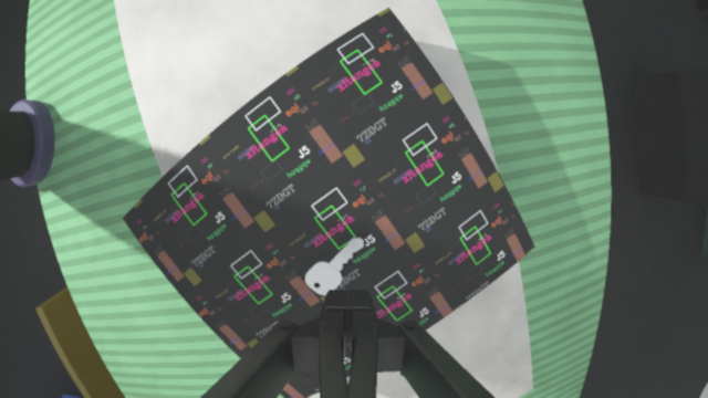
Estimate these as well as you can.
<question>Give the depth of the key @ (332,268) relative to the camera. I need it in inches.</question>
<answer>7.6</answer>
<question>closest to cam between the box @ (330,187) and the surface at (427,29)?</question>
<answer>box @ (330,187)</answer>
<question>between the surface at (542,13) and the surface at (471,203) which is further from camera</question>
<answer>surface at (542,13)</answer>
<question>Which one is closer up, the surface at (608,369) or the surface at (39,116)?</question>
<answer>surface at (39,116)</answer>
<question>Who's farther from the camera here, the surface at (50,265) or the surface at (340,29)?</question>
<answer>surface at (50,265)</answer>
